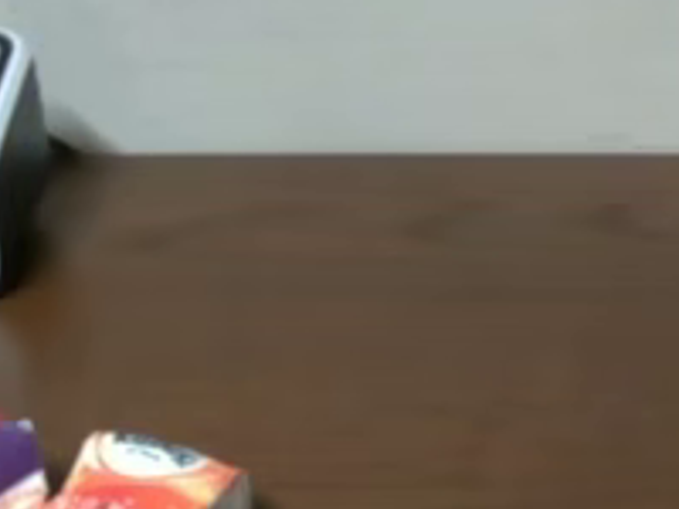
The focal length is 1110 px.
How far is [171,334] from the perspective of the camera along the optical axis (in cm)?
45.0

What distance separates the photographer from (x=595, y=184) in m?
0.559

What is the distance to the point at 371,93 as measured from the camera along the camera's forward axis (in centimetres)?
59.0

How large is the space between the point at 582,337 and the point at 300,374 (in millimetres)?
113

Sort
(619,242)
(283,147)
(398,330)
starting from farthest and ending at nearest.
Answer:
(283,147), (619,242), (398,330)

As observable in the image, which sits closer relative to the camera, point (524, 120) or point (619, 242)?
point (619, 242)

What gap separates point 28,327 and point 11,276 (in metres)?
0.045

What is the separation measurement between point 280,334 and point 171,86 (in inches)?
8.01

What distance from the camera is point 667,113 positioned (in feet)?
1.910

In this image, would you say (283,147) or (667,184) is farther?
(283,147)

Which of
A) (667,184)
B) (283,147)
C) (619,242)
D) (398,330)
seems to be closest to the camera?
(398,330)

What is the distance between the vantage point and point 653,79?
57.4 cm

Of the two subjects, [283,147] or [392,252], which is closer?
[392,252]

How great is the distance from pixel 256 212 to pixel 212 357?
128 millimetres

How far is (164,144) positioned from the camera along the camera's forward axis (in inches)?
24.16

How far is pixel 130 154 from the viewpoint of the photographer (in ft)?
2.022

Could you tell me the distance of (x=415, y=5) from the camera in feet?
1.857

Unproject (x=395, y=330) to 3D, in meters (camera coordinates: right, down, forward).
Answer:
(0.023, 0.031, 0.445)

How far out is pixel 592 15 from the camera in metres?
0.561

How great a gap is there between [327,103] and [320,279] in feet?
0.468

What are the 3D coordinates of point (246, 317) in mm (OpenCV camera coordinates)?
(-38, 26, 459)

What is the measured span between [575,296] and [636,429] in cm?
9.4

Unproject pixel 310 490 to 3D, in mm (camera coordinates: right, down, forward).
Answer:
(-9, 78, 362)
